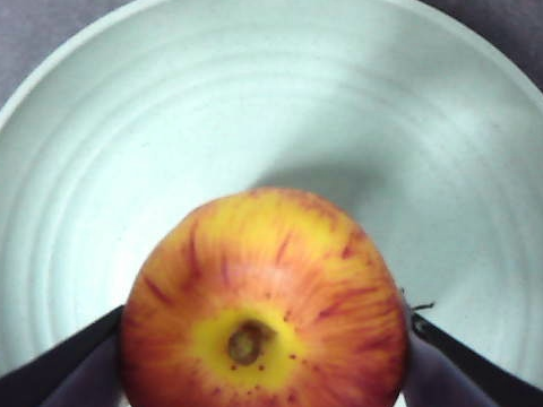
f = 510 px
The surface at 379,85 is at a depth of 15.6 cm.
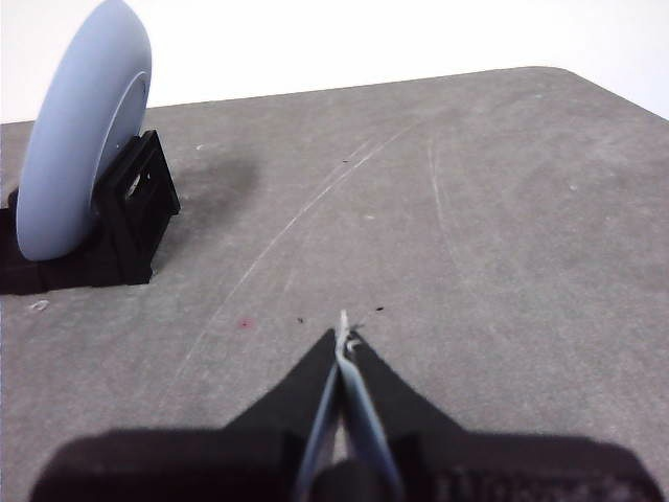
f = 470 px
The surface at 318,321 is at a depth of 30.7 cm.
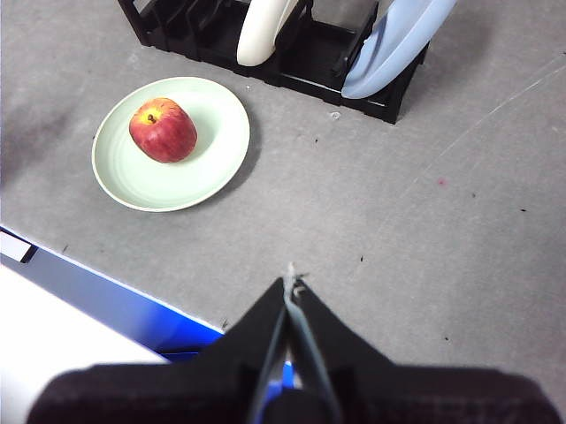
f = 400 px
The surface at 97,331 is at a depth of 44.0 cm.
